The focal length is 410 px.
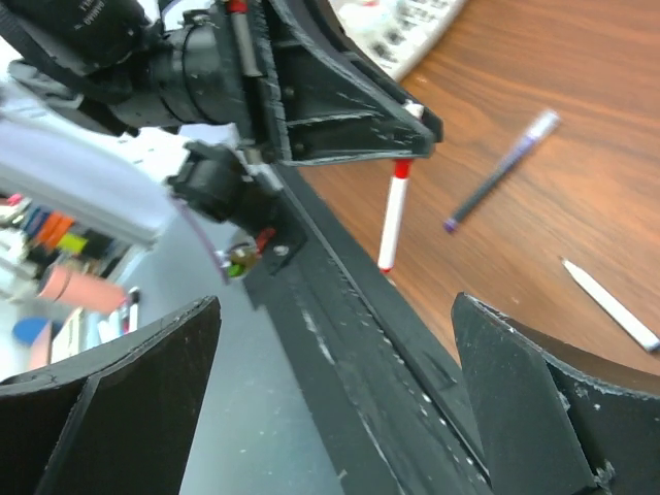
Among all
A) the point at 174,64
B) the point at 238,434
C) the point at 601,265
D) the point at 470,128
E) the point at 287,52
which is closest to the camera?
the point at 287,52

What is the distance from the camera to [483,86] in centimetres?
43.5

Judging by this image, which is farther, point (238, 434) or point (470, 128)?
point (238, 434)

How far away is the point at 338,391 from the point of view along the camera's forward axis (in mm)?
395

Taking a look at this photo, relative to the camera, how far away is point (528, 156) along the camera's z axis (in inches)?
14.52

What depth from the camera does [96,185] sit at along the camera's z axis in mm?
729

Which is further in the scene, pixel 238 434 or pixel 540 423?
pixel 238 434

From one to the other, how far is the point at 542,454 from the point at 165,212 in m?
0.851

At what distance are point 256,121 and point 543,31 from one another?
0.355 meters

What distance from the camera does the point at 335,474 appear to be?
362 mm

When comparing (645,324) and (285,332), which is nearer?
(645,324)

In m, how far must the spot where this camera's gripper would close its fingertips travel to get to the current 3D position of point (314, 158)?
0.110

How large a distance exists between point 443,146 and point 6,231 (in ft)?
4.436

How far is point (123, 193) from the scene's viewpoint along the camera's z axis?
2.504 ft

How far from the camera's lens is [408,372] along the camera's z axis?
361 mm

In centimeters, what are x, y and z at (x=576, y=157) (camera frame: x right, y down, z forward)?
(20.1, -8.2, 33.9)

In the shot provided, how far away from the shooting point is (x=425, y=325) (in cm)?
37.1

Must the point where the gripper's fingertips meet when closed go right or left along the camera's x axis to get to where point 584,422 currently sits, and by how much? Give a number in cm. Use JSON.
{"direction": "right", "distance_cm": 4.4}

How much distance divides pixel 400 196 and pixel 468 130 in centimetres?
22.9

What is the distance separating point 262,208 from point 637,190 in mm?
412

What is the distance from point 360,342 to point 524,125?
0.263 meters

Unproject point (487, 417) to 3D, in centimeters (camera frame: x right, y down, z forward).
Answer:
(4.2, 4.6, 11.5)

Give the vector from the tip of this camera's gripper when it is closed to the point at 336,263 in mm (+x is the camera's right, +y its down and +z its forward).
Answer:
(-1, -7, 327)

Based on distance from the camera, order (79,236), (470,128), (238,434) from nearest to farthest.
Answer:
(470,128)
(238,434)
(79,236)

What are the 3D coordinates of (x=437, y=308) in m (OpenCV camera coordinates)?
(0.090, 0.050, 0.369)

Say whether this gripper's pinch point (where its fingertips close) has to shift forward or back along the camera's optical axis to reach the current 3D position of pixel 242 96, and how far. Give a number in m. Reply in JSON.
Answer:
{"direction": "forward", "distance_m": 0.061}

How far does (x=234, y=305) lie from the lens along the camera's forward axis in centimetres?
56.0
